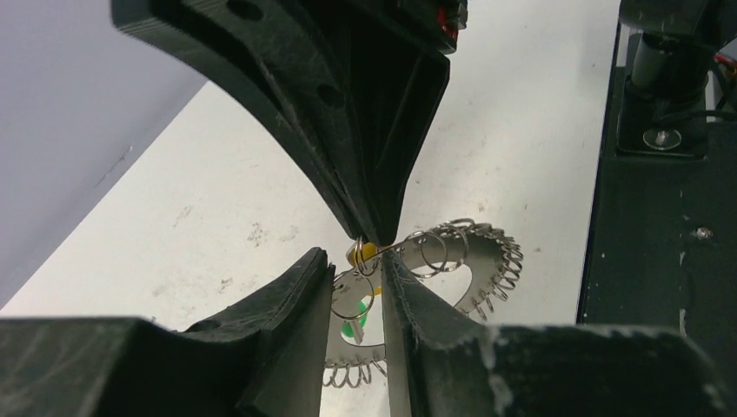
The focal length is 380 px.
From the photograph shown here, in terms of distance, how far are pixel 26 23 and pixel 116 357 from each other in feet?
2.428

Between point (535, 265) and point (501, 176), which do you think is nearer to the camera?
point (535, 265)

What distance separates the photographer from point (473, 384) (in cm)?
3.1

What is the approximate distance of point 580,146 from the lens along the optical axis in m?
0.393

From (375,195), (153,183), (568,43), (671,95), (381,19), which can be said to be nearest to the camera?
(381,19)

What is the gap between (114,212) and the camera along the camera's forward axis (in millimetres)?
590

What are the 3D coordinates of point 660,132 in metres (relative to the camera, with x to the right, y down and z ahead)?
(0.286, -0.078, 0.361)

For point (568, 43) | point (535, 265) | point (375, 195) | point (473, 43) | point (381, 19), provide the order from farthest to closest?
point (473, 43), point (568, 43), point (535, 265), point (375, 195), point (381, 19)

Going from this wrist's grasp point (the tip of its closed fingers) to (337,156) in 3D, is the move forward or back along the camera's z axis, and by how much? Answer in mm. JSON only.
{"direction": "back", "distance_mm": 22}

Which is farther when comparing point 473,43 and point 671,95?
point 473,43

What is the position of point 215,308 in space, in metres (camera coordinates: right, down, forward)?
(-0.168, 0.106, 0.415)

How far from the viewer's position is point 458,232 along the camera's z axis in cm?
16.4

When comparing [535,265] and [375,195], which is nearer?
[375,195]

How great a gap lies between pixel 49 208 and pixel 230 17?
710 mm

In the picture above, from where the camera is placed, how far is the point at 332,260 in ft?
1.326

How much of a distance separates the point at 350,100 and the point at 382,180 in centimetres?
4.5

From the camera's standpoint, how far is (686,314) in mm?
275

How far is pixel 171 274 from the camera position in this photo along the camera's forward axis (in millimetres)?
468

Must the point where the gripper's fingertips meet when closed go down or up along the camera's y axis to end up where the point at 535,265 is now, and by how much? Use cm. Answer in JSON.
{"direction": "down", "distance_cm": 2.9}

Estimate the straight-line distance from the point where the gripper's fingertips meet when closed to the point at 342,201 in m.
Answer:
0.022

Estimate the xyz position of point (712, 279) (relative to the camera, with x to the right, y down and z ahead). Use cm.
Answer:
(26.2, 5.0, 28.2)

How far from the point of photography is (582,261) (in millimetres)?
323

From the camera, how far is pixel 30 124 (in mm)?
559

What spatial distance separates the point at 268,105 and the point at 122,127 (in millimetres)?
708

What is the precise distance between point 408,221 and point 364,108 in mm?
282

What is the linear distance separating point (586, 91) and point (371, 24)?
0.421 metres

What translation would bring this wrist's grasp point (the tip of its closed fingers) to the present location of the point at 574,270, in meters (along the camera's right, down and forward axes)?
(0.183, 0.032, 0.171)
